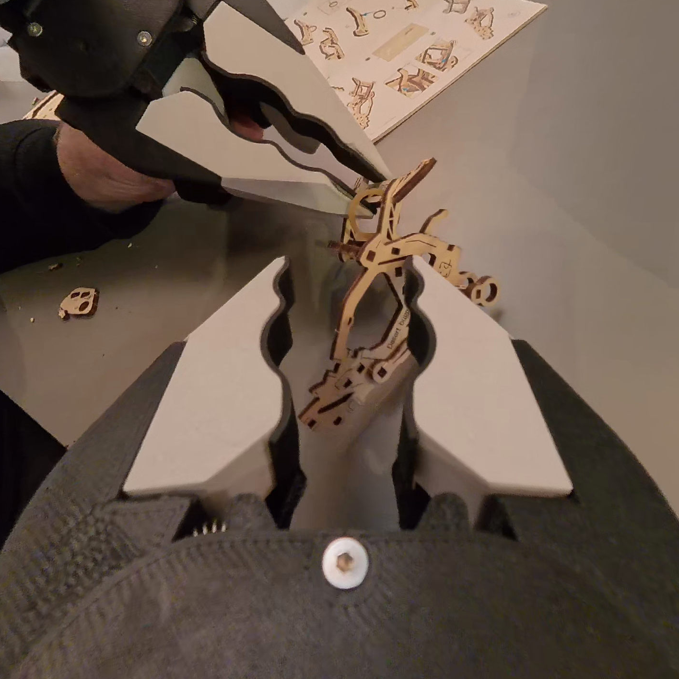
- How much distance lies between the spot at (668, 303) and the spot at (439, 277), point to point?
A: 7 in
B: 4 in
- B
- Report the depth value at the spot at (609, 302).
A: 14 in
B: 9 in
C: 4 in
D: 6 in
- D
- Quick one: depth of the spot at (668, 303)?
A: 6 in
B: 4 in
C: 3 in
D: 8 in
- A
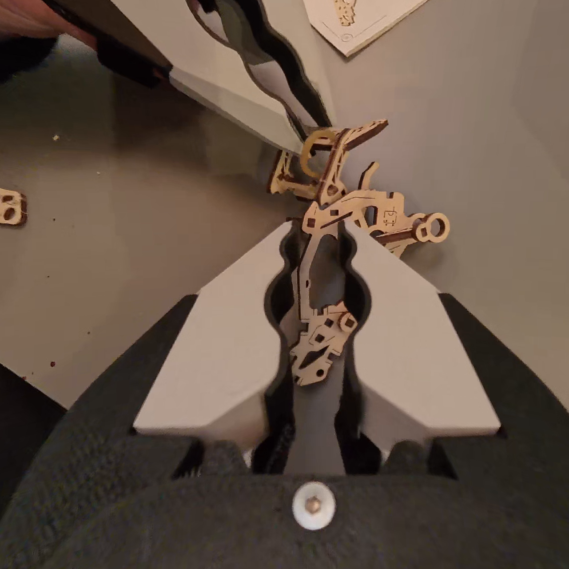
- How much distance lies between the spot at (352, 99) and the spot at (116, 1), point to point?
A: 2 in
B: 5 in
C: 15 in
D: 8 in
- B
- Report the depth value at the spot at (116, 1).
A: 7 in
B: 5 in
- B
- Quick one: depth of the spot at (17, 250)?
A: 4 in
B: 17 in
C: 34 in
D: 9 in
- D
